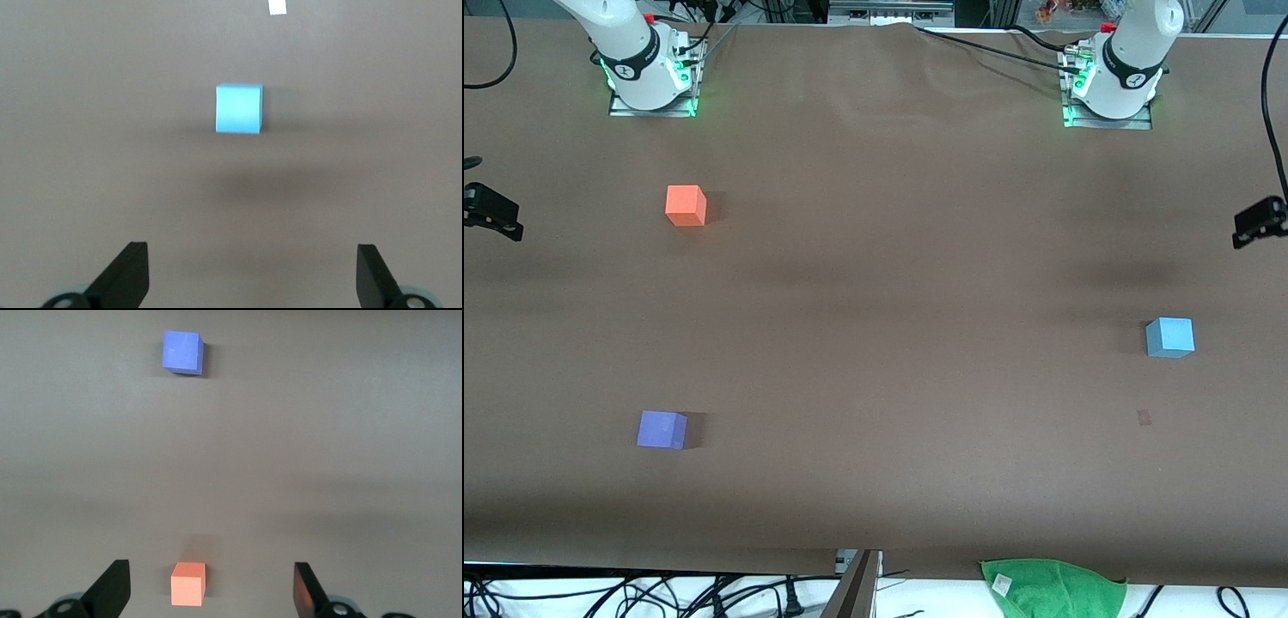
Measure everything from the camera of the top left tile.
Expressed in the hand's own frame, the displacement to the blue block at [237, 110] is 4 cm to the left, 4 cm up and 31 cm forward.
